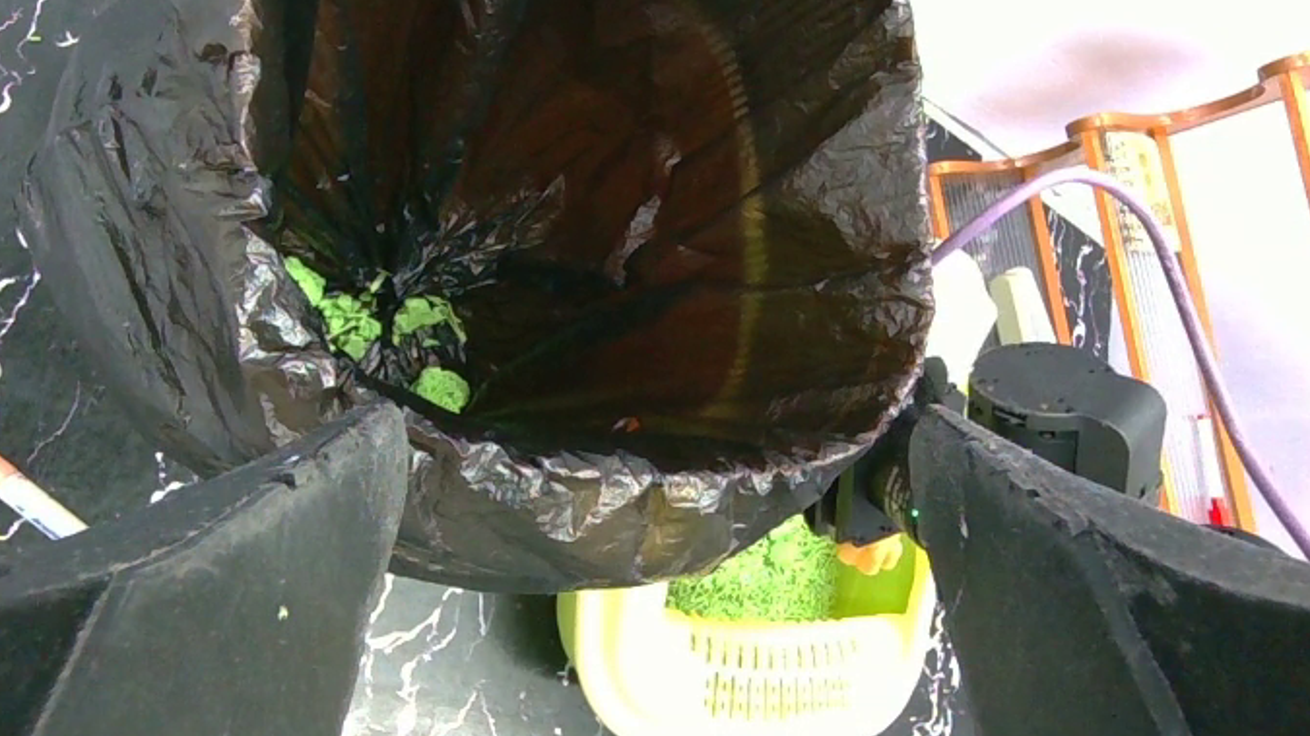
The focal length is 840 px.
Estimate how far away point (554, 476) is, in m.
0.22
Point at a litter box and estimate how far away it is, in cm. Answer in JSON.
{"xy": [717, 690], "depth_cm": 48.4}
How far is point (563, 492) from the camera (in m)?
0.22
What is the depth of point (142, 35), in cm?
20.5
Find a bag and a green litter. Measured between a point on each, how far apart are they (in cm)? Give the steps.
Bag: pixel (505, 74), depth: about 40.9 cm
Green litter: pixel (767, 583), depth: about 60.9 cm
Gap in the image plane: about 34.7 cm
Depth gap = 60.9 - 40.9 = 20.0 cm
Straight-line distance = sqrt(gap in the image plane^2 + depth gap^2) = sqrt(34.7^2 + 20.0^2) = 40.1 cm
